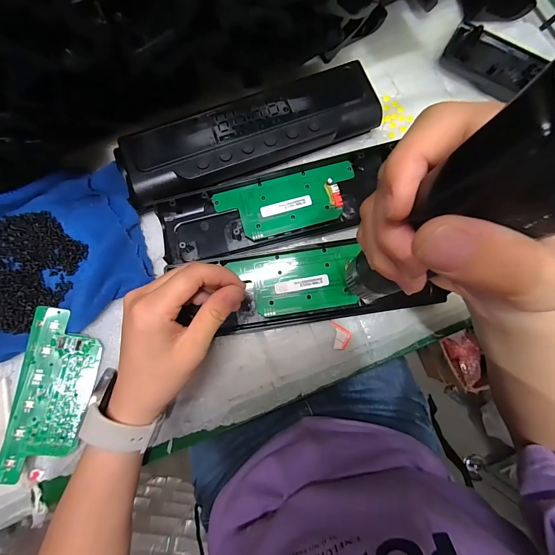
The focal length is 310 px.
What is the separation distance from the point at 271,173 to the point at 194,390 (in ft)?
0.695

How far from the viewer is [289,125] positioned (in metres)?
0.282

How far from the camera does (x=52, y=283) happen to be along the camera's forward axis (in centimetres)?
28.4

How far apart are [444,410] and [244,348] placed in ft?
1.506

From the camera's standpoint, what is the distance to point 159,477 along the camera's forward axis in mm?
981

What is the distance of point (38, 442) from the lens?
259 mm

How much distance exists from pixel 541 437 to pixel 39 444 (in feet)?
1.319

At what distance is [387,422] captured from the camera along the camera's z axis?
0.450 meters

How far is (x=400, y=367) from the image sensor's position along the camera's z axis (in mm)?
496

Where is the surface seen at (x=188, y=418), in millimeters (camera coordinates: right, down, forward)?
(-80, 124, 282)

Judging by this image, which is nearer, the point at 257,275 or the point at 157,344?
the point at 157,344

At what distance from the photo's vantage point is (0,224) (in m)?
0.288

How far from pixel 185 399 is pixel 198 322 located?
0.102 m

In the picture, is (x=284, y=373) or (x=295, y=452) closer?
(x=284, y=373)

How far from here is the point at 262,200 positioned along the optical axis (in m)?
0.296

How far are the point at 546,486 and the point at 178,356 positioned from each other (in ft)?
0.921

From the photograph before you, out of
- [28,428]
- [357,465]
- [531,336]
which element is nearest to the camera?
[531,336]

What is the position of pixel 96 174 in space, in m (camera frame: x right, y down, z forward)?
(-0.178, -0.102, 0.292)

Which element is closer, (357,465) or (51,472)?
(51,472)

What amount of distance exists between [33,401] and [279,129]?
320 mm

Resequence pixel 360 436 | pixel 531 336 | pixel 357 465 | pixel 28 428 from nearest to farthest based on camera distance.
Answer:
pixel 531 336 < pixel 28 428 < pixel 357 465 < pixel 360 436

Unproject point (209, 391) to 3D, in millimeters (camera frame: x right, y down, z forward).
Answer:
(-62, 101, 282)

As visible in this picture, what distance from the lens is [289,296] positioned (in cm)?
28.3
